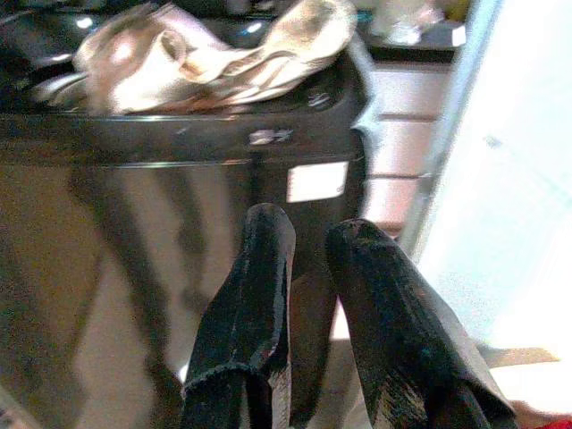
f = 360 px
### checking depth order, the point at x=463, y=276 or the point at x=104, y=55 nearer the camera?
The point at x=463, y=276.

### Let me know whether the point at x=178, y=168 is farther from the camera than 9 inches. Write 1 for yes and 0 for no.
1

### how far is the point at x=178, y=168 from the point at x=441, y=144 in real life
~11.0 inches.

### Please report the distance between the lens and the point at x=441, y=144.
~14.4 inches.

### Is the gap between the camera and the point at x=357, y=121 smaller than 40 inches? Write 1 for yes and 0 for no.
1

